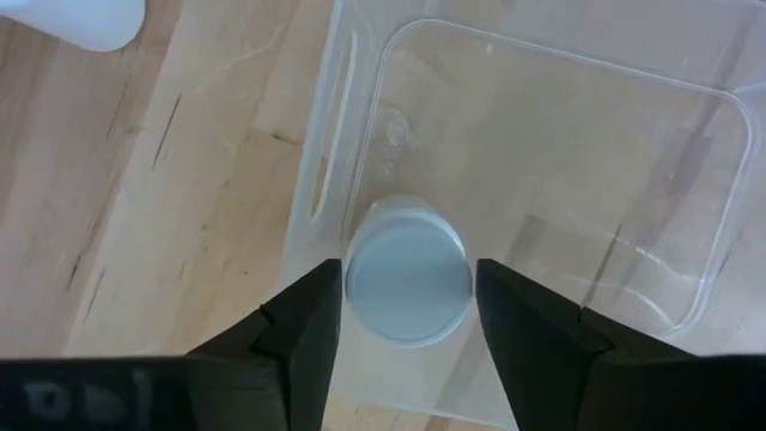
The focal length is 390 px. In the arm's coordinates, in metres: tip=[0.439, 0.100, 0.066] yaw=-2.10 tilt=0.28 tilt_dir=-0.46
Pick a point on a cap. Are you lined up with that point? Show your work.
Cap: pixel (407, 285)
Where the gripper would land: (417, 281)
Offset right in the picture ~ -0.004 m
Offset up in the picture ~ 0.003 m
Picture right, in the arm's axes = (cos(yaw), sin(yaw)) = (cos(-2.10), sin(-2.10)) = (-0.505, -0.863)
Picture up, in the arm's axes = (-sin(yaw), cos(yaw)) = (0.863, -0.505)
Move = offset right * picture right + offset up * picture up = -0.004 * (-0.505, -0.863) + 0.003 * (0.863, -0.505) = (0.005, 0.002) m
Goal = tip + move = (0.439, 0.100) + (0.005, 0.002) = (0.444, 0.102) m
Length of the move = sqrt(0.005**2 + 0.002**2) = 0.005 m
Lined up (within 0.02 m)? 0.005 < 0.02, so yes
